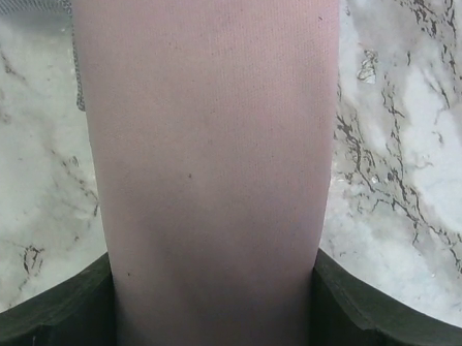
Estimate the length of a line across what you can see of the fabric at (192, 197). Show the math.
True size: about 6.0 cm
Endpoints: (100, 197), (326, 197)
Apparent size = 326 - 100 = 226 px
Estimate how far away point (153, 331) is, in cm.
11.1
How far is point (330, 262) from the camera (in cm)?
12.0
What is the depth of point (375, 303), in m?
0.09
